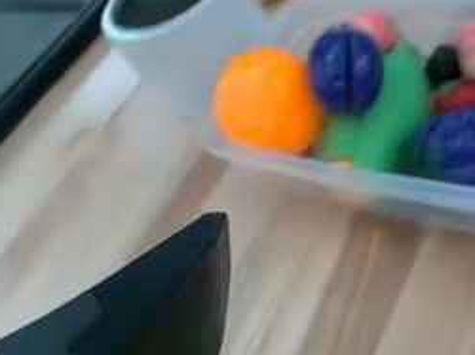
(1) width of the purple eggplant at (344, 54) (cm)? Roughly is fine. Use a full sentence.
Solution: The purple eggplant at (344, 54) measures 3 centimeters across.
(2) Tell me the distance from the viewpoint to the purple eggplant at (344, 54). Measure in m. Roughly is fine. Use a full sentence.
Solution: From where the picture was taken, the purple eggplant at (344, 54) is about 0.27 meters away.
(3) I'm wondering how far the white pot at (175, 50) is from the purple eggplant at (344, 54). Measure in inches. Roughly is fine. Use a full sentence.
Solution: distance from the purple eggplant at (344, 54) to the white pot at (175, 50) is roughly 5 inches
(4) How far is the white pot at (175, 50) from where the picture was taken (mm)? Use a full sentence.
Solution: From the lens, the white pot at (175, 50) is about 365 millimeters away.
